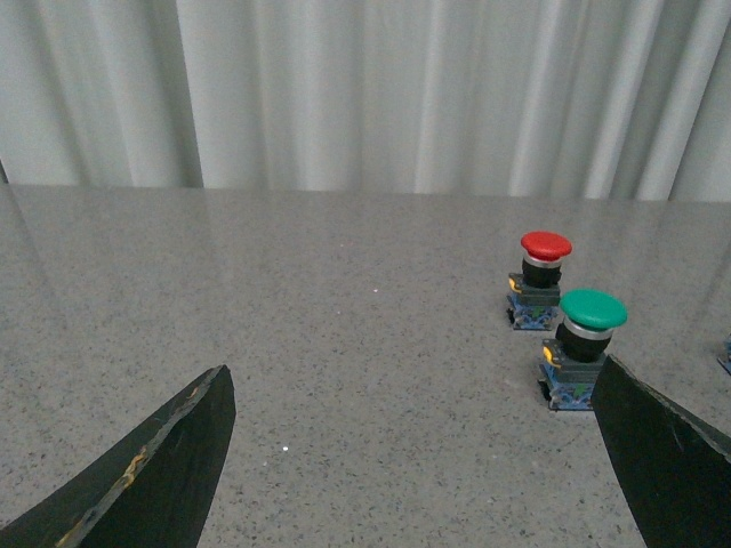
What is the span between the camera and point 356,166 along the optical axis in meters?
0.682

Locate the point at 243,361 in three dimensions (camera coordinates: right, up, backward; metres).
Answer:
(-0.091, -0.060, -0.341)

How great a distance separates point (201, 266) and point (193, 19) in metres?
0.329

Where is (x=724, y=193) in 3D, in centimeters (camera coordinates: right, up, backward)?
(53.6, 13.0, -67.3)

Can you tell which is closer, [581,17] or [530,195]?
[581,17]

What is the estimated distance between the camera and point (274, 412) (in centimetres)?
29.6

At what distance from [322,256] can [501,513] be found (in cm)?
32.1

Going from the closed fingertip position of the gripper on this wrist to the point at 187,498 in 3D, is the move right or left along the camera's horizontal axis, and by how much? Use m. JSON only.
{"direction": "left", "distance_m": 0.041}

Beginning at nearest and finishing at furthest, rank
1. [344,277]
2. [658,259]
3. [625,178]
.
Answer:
[344,277]
[658,259]
[625,178]

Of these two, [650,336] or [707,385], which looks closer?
[707,385]

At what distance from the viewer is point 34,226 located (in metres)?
0.560

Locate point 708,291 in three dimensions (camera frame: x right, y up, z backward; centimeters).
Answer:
(33.6, -1.1, -44.2)

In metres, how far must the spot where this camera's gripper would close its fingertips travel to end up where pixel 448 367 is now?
0.246

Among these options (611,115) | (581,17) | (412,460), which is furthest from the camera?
(611,115)

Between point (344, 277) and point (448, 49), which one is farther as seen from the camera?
point (448, 49)

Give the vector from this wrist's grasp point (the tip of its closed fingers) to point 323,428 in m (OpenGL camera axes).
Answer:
(-0.036, -0.074, -0.183)

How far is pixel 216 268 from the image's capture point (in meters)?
0.470

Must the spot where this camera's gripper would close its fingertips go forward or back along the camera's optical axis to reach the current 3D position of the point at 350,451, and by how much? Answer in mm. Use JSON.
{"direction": "forward", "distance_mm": 168}

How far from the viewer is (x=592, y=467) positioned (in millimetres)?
262

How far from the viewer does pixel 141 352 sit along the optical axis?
0.349 metres

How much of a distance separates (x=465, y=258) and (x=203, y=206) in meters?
0.366

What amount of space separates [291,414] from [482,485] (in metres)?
0.124

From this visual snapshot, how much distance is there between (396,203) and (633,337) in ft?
1.192

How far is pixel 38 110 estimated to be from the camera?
632mm

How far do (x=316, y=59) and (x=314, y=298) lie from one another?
0.348 m

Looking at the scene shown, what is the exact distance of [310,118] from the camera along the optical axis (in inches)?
24.76

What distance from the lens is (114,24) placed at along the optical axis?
56.7 cm
